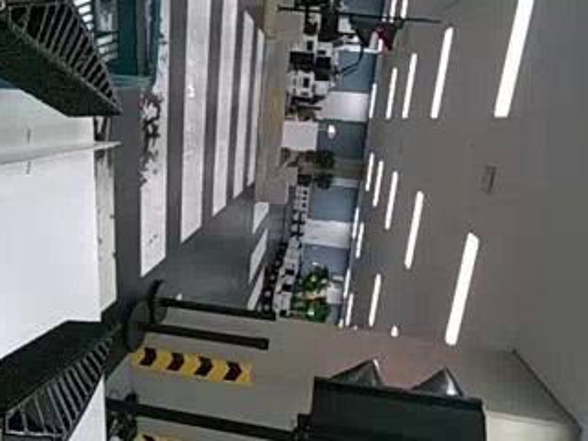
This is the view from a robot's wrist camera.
Question: depth of the surface at <405, 278>
Reply in plain English.
Answer: That's 6.73m.

Question: Checking: how far is the surface at <405, 342> from my camera right now? Reply in plain English.
Answer: Looks like 3.11m.

Question: How far does the surface at <368, 72> lie from the point of view of this shot? Reply in plain English.
Answer: Around 12.37m.

Question: Along the viewing direction, how far away is the surface at <241, 366>? Reply in plain English.
Answer: The camera is 2.50m from the surface at <241, 366>.

Question: is the surface at <550, 361> closer than 2m to the camera
Answer yes or no.
Answer: No.

